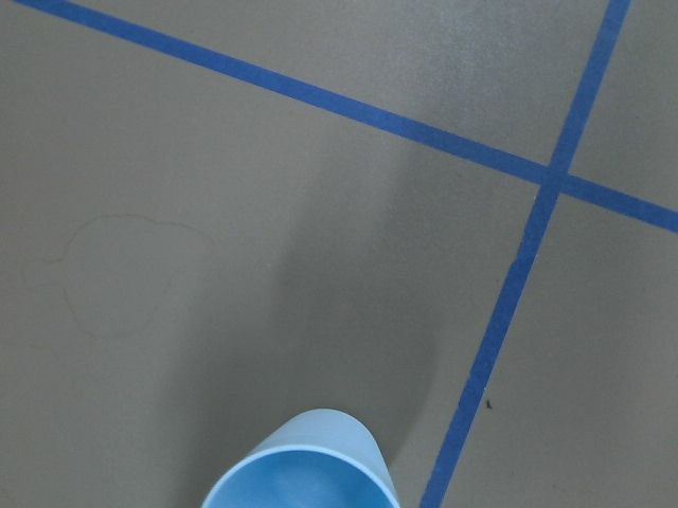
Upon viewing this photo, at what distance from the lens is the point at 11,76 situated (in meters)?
0.273

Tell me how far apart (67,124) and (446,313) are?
9.07 inches

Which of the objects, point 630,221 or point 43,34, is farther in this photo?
point 43,34

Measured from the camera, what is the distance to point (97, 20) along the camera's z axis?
0.270m

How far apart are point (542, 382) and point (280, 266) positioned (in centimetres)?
14.7

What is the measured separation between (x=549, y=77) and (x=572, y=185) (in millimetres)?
57

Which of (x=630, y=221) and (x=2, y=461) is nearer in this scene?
(x=630, y=221)

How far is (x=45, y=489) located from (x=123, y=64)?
0.778 feet

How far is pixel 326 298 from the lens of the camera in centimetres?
25.6

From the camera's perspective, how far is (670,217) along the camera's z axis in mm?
245

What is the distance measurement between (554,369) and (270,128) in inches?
7.59

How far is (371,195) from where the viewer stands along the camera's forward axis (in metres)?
0.256

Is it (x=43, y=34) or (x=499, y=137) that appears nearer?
(x=499, y=137)

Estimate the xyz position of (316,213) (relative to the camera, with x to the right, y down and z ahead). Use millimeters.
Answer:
(-12, -21, 258)

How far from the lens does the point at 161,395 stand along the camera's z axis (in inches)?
10.31

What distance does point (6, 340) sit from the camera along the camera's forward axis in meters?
0.269

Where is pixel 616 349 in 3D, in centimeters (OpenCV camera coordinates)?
(13.9, 4.9, 24.5)

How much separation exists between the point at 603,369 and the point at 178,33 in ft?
0.934

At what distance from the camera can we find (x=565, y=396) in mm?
246

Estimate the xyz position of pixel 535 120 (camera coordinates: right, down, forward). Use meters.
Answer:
(0.101, -0.068, 0.251)

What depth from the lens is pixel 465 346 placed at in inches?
9.86
